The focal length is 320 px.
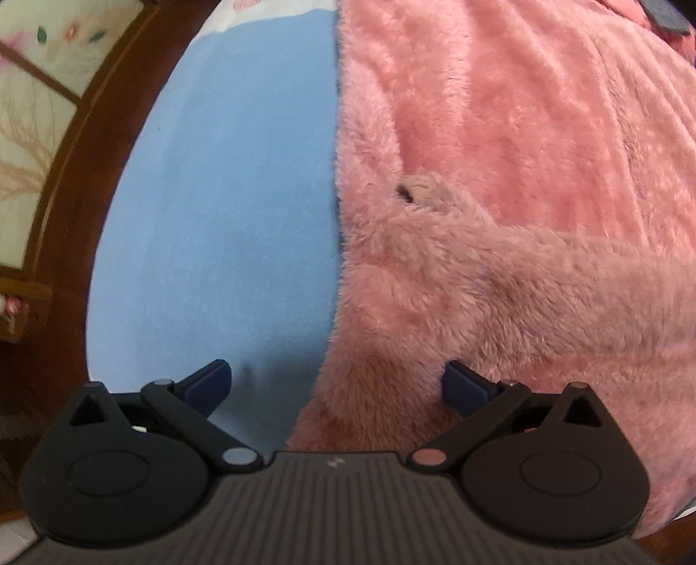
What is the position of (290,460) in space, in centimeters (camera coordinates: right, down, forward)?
(-1.0, 3.6, 6.0)

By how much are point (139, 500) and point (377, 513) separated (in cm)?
4.3

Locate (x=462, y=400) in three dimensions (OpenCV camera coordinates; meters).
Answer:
(0.047, 0.043, 0.114)

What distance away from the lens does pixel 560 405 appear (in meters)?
0.073

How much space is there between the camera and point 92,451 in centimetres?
5.0

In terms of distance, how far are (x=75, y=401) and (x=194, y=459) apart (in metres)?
0.050

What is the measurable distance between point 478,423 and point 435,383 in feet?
0.193

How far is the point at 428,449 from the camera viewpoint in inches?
2.52

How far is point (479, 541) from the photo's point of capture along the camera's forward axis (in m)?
0.036

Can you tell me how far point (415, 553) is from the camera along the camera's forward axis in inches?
1.41

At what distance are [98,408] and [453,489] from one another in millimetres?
97

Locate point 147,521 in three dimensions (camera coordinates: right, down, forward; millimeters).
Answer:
(-32, 39, 37)

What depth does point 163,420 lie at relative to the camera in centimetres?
7.4

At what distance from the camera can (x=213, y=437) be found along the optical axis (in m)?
0.067

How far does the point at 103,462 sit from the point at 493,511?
7.7 centimetres

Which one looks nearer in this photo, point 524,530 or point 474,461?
point 524,530

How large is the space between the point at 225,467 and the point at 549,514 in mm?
64

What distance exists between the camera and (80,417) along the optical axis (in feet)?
0.216

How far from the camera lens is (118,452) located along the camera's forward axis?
5.2 centimetres
